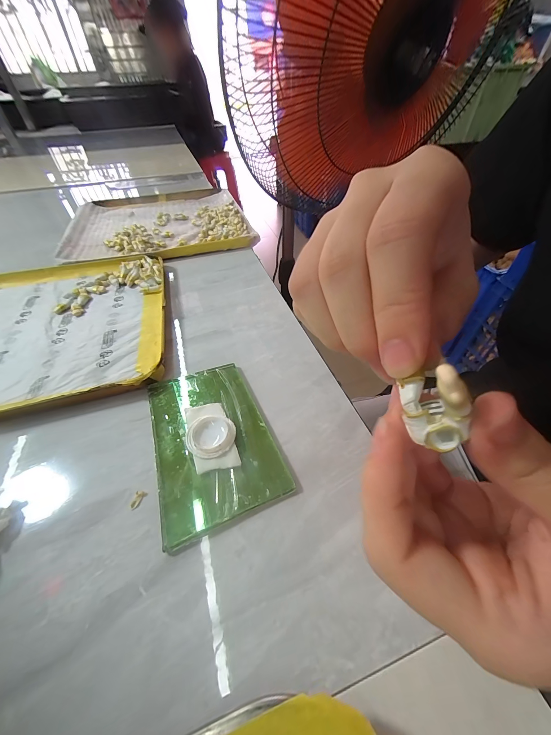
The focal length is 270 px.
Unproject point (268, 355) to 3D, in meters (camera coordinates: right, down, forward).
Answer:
(-0.006, -0.010, 0.216)

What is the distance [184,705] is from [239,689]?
20 millimetres

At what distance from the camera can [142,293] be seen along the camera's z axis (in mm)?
274

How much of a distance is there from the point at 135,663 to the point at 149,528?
0.046 meters

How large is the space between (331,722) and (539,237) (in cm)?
26.0

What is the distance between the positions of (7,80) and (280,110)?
1389 millimetres

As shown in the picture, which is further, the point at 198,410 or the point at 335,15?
the point at 335,15

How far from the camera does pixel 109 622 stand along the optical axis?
4.35 inches

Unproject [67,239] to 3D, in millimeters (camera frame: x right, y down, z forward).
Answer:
(-272, -168, 349)

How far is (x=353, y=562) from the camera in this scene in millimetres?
122

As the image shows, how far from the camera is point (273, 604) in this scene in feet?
0.370

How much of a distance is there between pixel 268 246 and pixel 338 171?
1858 millimetres

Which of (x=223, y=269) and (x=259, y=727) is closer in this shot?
(x=259, y=727)

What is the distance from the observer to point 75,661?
0.338ft

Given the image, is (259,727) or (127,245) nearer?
(259,727)

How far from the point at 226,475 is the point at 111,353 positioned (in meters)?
0.144

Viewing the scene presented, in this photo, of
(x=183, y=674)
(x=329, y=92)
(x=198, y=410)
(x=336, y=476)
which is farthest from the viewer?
(x=329, y=92)

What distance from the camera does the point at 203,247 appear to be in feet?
1.090

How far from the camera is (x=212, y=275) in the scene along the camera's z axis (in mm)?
304

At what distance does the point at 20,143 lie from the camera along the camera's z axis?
3.394 feet

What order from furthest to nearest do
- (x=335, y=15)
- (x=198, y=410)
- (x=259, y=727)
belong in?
1. (x=335, y=15)
2. (x=198, y=410)
3. (x=259, y=727)

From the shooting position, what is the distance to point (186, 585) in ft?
0.387

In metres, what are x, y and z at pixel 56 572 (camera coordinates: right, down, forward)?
(-0.100, 0.094, 0.122)
